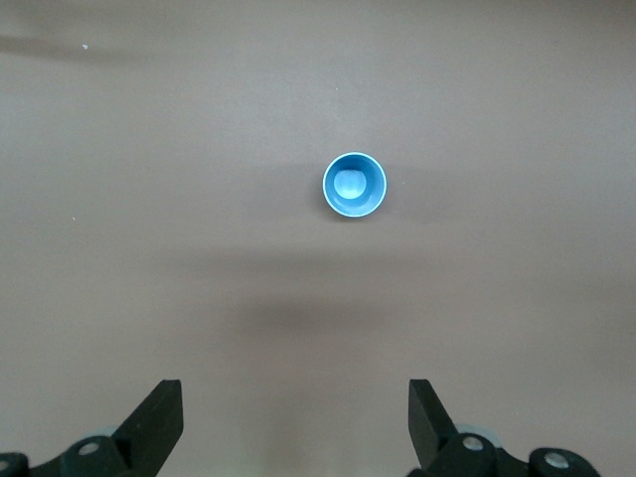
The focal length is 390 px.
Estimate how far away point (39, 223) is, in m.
0.587
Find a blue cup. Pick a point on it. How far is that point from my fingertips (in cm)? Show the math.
Where the fingertips would meet: at (296, 388), depth ≈ 16.4 cm
Blue cup: at (354, 181), depth ≈ 58.4 cm
Forward = object depth − fingertip depth = 58.4 − 16.4 = 42.0 cm
Right of the fingertips ≈ 6.0 cm
Down from the fingertips ≈ -15.5 cm
Distance = √(forward² + right² + down²) = √(42.0² + 6.0² + (-15.5)²) = 45.2 cm
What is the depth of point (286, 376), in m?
0.646
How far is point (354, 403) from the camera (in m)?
0.659
